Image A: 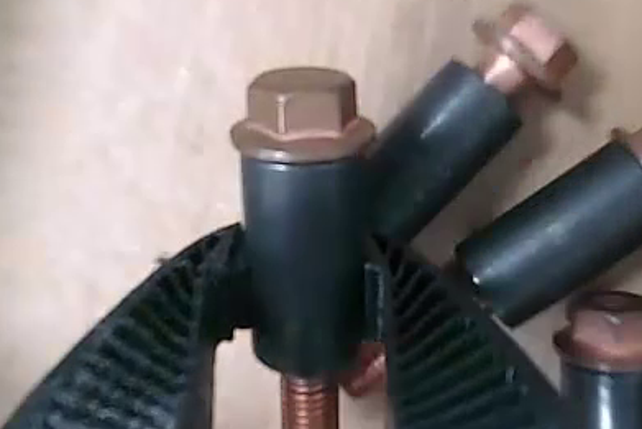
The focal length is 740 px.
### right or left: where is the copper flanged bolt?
right

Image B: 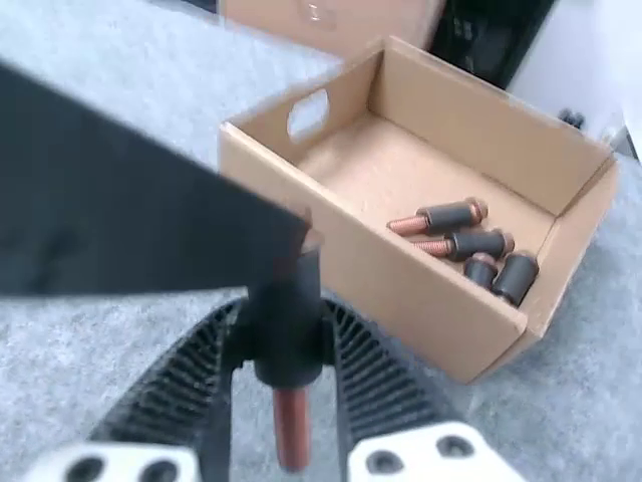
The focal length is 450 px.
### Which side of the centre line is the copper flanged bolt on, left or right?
right

